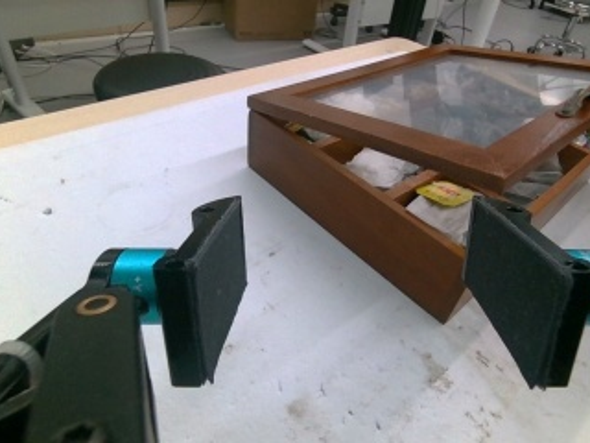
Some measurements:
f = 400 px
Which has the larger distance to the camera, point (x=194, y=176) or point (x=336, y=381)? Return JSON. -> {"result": "point (x=194, y=176)"}
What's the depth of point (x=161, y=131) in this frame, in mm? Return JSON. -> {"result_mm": 361}
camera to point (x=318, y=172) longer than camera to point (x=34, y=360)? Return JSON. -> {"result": true}
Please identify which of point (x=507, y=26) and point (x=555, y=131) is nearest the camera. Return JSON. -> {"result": "point (x=555, y=131)"}
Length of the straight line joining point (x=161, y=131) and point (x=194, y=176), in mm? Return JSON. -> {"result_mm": 74}
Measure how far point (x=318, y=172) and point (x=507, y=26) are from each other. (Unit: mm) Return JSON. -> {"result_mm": 3630}
